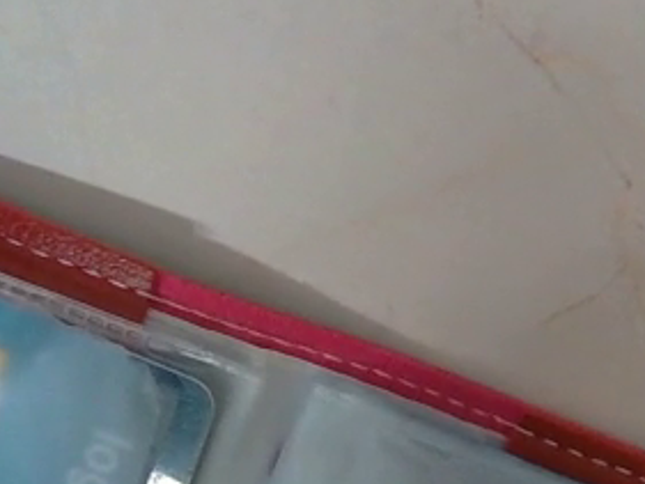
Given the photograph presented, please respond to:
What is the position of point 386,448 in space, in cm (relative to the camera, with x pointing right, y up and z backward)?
(0.7, -2.3, -10.1)

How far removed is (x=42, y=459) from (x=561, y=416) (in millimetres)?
58

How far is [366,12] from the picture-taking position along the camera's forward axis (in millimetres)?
100

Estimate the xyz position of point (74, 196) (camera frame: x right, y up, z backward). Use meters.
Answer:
(-0.027, 0.005, -0.108)

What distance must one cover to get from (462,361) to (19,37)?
6.0 centimetres

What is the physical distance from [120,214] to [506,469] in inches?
2.05

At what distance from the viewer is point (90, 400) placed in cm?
10.2

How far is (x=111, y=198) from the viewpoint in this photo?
0.351 feet

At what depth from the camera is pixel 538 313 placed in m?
0.100

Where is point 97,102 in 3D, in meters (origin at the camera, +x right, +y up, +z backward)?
(-0.024, 0.015, -0.106)

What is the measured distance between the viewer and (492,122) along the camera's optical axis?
9.9 centimetres

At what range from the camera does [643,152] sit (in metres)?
0.096

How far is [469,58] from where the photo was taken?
3.88 inches

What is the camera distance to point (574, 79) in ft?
0.317

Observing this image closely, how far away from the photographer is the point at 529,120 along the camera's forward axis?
9.8 cm

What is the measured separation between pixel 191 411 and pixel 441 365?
1.11 inches

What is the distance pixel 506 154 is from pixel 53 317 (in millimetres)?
52

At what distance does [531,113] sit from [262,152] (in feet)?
0.098
